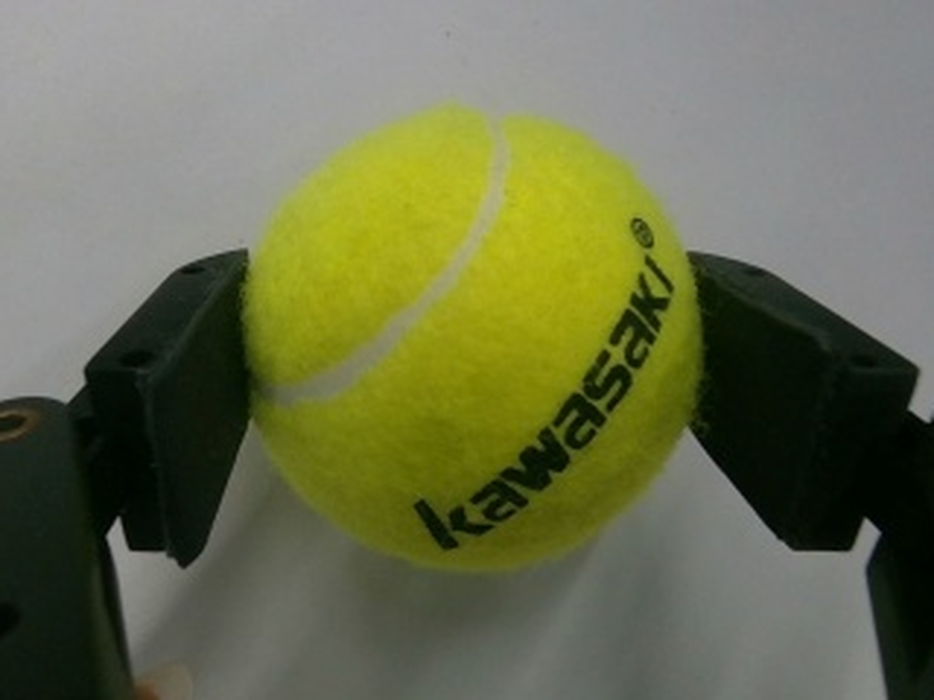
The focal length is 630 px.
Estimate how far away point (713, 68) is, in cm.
18.2
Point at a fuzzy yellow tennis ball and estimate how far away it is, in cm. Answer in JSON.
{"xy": [471, 307], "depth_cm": 6.4}
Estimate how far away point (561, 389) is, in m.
0.07
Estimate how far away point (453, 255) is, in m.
0.07
